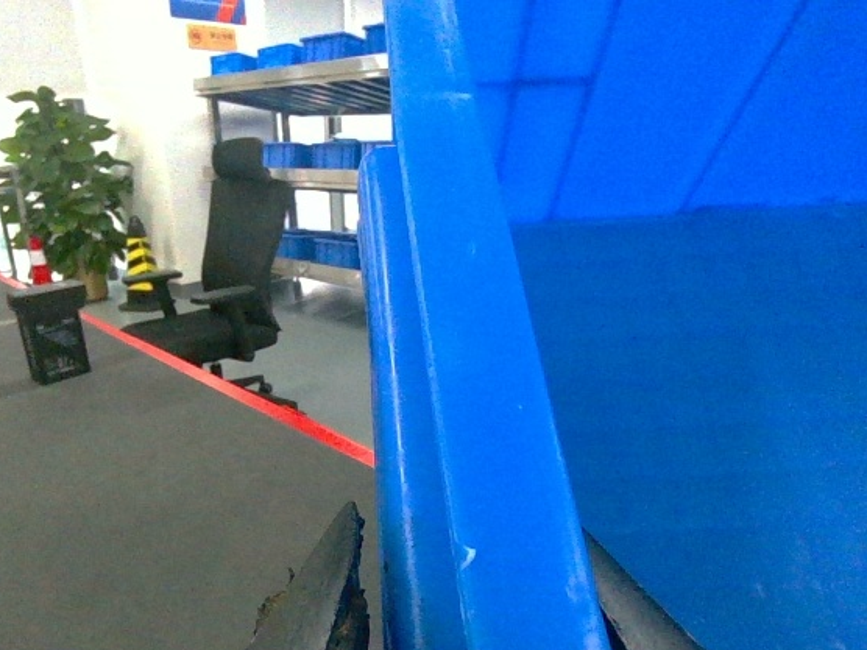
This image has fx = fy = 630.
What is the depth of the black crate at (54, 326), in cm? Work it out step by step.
Actual span ~ 14.6 cm
Edge pixels: (43, 285), (69, 378)
Span in the image = sqrt((69 - 43)**2 + (378 - 285)**2) = 97 px
Distance = focal length * actual span / span in the image = 630 * 14.6 / 97 = 94.8 cm
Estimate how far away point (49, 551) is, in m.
0.571
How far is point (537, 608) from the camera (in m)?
0.069
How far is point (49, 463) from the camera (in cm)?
72.4
